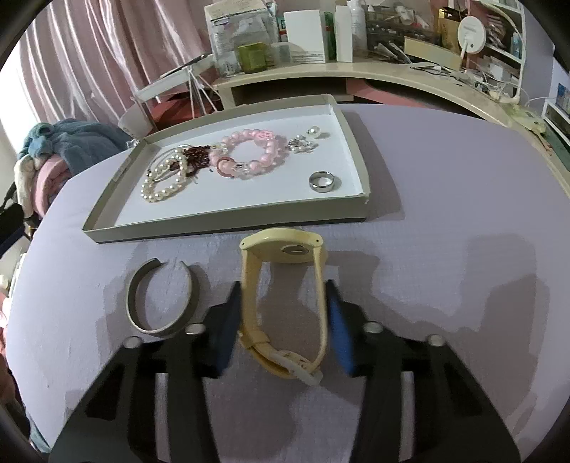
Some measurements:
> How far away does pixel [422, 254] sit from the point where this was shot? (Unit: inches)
approximately 5.1in
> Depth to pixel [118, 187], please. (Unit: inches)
approximately 9.1in
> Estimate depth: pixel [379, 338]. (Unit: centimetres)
approximately 6.8cm
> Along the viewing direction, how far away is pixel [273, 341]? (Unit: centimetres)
approximately 11.6cm
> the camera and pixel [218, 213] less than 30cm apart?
yes
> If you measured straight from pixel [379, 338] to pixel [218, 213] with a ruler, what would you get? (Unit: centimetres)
approximately 12.3cm
